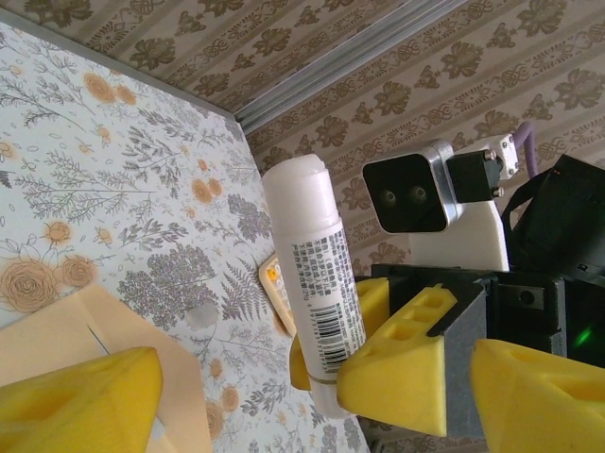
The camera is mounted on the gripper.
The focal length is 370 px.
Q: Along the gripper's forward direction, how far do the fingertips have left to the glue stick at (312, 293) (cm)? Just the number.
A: 3.3
